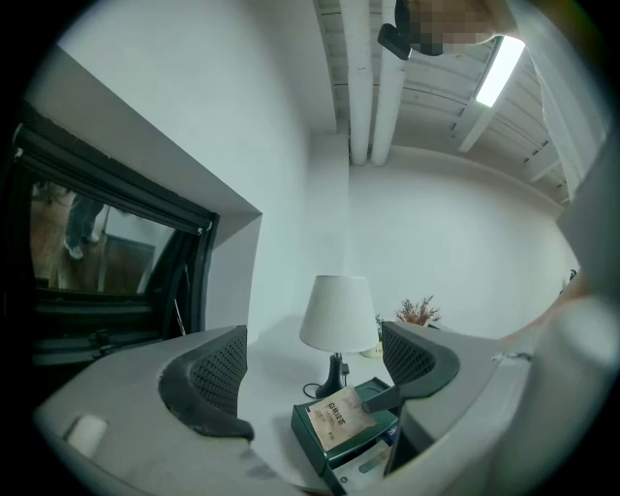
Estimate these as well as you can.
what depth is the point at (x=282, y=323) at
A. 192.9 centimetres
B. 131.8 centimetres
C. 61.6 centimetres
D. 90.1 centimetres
D.
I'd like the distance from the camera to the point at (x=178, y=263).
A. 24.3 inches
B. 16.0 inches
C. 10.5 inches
A.
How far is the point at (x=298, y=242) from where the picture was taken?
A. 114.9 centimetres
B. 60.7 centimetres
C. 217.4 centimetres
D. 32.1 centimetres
A.
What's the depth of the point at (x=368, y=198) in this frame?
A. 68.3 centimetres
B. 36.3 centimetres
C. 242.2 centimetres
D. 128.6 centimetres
D.
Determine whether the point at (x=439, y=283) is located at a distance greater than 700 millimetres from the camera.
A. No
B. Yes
B.
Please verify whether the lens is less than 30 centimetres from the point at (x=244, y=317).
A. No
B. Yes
A.
